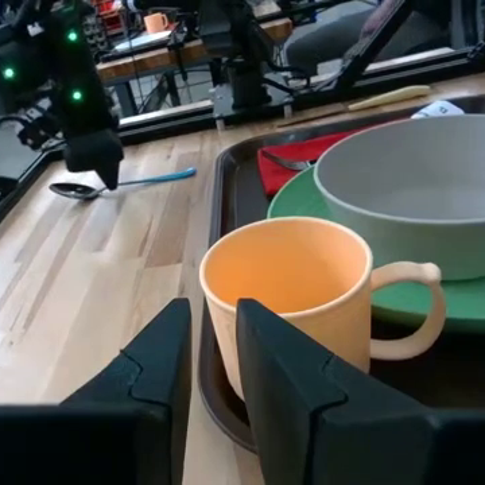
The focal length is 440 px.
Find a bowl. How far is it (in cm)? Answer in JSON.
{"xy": [456, 189], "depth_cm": 36.0}
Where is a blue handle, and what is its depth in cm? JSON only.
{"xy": [178, 175], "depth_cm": 57.7}
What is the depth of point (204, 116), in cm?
73.7
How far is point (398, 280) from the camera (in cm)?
21.1
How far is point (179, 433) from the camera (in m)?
0.077
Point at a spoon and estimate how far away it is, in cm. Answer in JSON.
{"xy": [76, 190], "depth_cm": 58.8}
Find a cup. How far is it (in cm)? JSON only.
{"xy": [291, 262], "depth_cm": 25.5}
